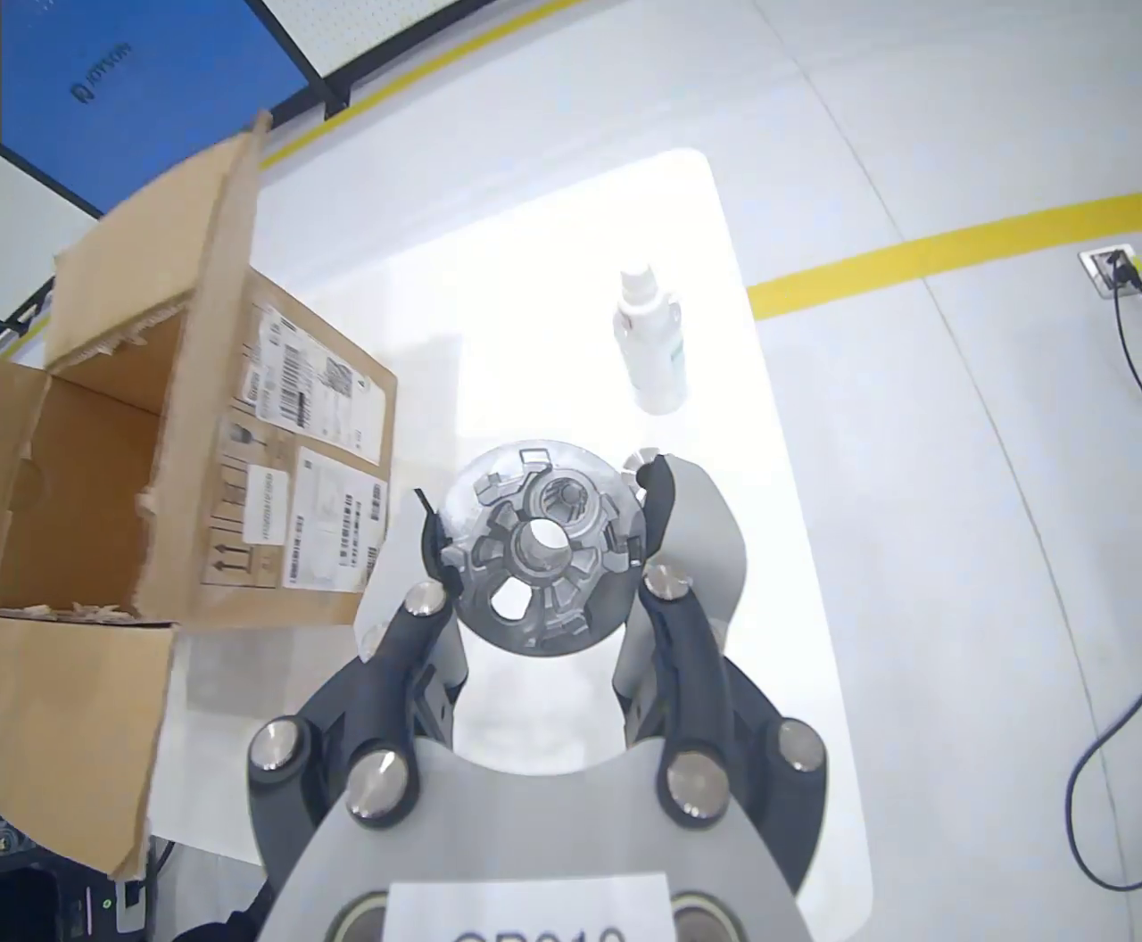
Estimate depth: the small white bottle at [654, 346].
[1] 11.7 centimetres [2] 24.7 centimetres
[2]
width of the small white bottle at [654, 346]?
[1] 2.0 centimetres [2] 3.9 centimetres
[2]
